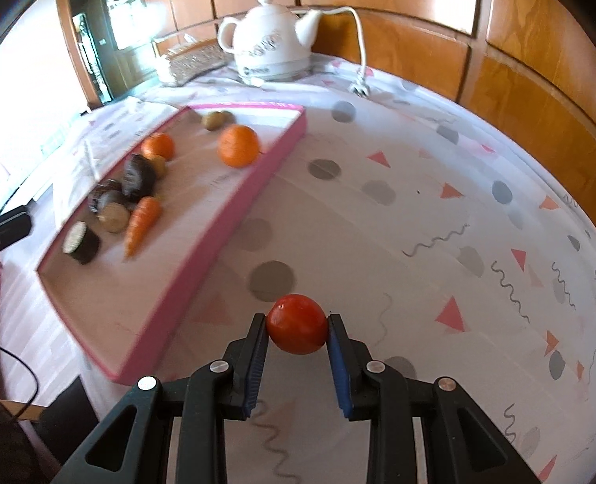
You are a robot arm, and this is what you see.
How far is the pink-rimmed tray @ (207, 237) located from point (353, 334)? Round it.
Answer: 4 inches
Could you estimate how far the pink-rimmed tray @ (207, 237) is from the camera? Round it.
Answer: 6 inches
How much is the distance from the small red tomato @ (297, 323) to point (467, 255)? Round it.
Answer: 7 inches
What's the depth to the small red tomato @ (297, 323)? Round it.
Answer: 4 inches
Point (349, 346) closer than point (356, 307)?
Answer: yep
What depth does the camera see point (353, 334) at? Round it.
Answer: 6 inches
Between point (345, 124) and point (500, 236), what's closest to the camera?
Answer: point (500, 236)
Camera distance of point (447, 301)? Round it.
Answer: 6 inches
